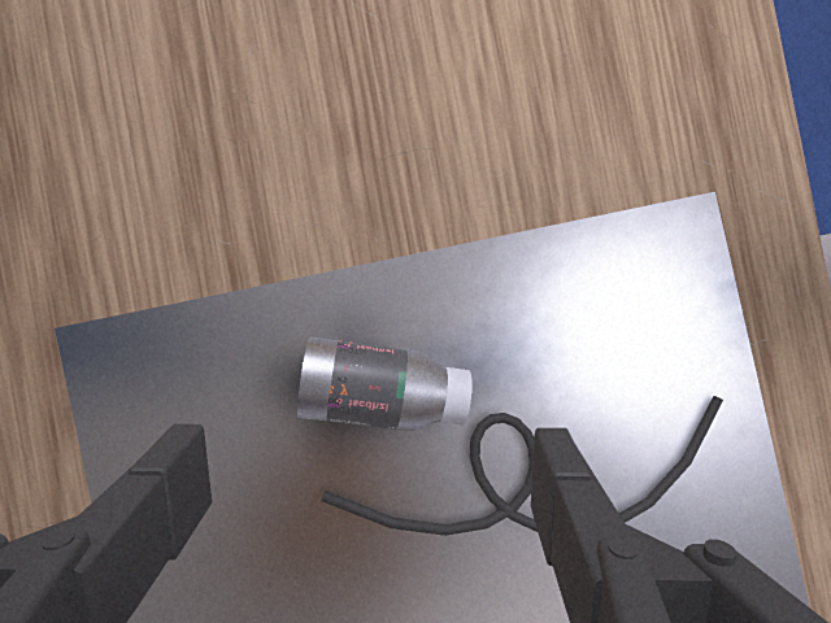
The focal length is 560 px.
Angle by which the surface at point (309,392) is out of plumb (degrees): 75
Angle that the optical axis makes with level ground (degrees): 84
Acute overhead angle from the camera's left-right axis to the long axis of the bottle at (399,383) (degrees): 8
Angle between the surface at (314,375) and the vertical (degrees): 82
